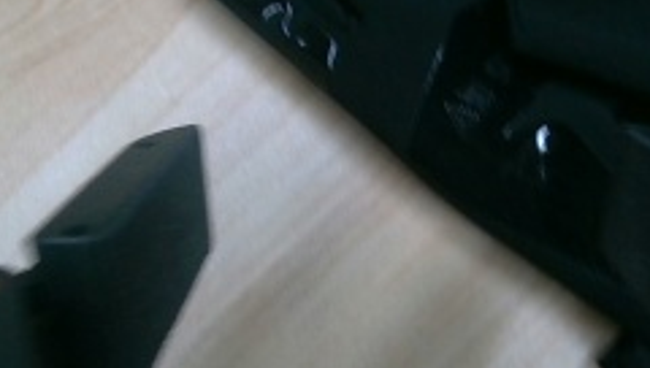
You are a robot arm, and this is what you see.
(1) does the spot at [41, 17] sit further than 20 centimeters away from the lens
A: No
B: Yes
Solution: A: No
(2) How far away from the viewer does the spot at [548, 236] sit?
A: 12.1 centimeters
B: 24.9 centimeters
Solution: A: 12.1 centimeters
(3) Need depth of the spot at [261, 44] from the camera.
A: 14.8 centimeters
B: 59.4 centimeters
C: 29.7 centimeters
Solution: A: 14.8 centimeters
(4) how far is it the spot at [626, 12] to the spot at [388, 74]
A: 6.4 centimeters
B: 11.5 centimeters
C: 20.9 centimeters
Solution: A: 6.4 centimeters
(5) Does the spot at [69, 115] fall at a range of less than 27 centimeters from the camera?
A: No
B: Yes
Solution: B: Yes
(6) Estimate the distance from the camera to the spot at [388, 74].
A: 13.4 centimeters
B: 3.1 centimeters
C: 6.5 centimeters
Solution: A: 13.4 centimeters
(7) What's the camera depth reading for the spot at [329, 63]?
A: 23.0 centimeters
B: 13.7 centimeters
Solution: B: 13.7 centimeters
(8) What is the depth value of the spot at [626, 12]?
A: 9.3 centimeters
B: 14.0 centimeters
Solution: B: 14.0 centimeters
